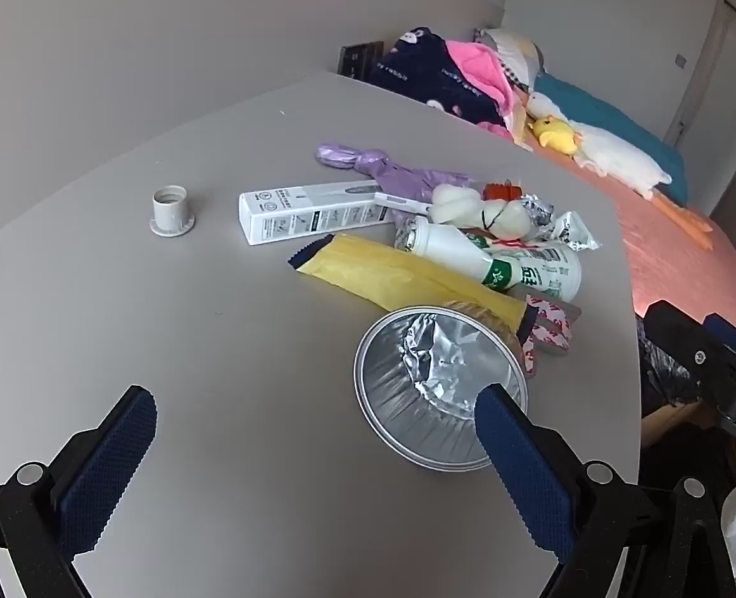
### So how far away from us is the small grey cap at (171,209) in this picture? A rough figure will do.
9 in

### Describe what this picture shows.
A gripper with dark blue pads reaches over a grey table holding a foil bowl, a white box, a bottle and various wrappers, with a bed and plush toys behind it.

### How much distance separates the camera from the foil bowl at (434,381)? A rough figure will do.
8 in

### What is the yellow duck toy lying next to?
It is next to a white plush toy on the bed.

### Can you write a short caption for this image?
A gripper hovers over a grey table scattered with packaging and small items near a bed.

